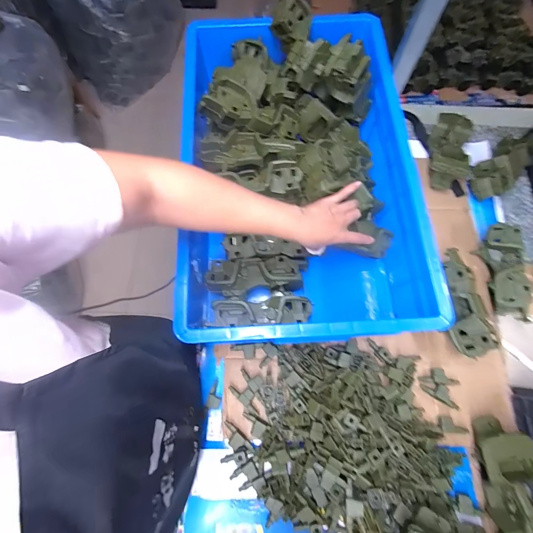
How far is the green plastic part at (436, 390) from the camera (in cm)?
50.6
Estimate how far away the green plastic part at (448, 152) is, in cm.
64.0
